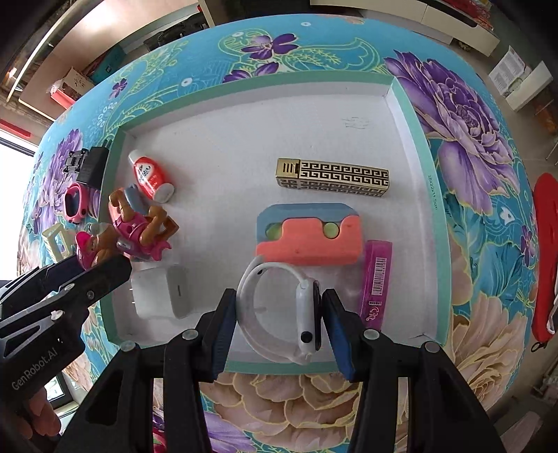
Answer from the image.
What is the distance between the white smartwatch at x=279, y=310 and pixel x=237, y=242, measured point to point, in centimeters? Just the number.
6
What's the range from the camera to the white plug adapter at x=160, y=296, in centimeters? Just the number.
14
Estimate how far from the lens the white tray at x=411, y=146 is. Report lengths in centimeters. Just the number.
14
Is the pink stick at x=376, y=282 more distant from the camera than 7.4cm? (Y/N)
Y
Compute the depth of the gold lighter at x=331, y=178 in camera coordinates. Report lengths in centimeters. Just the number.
14
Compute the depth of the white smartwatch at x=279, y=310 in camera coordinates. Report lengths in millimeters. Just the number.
152
